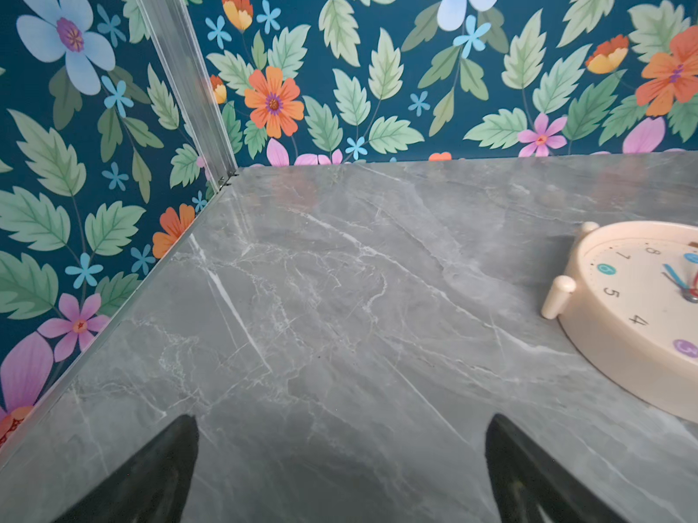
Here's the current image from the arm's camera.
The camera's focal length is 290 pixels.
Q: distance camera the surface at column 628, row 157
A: 366 mm
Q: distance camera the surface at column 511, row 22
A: 349 mm
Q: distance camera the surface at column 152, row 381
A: 206 mm
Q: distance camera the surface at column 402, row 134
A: 439 mm
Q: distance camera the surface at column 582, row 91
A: 378 mm
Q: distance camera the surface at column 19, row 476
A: 167 mm
